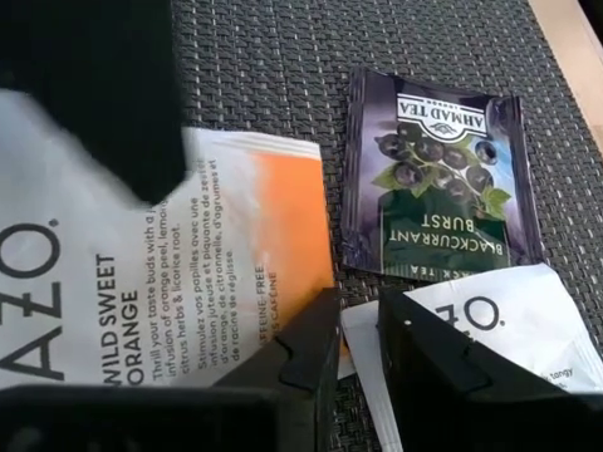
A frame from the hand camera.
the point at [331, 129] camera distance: 13.0 cm
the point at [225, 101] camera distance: 12.8 cm
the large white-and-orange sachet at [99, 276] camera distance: 9.7 cm
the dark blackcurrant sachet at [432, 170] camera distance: 12.8 cm
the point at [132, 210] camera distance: 10.5 cm
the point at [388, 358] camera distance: 8.9 cm
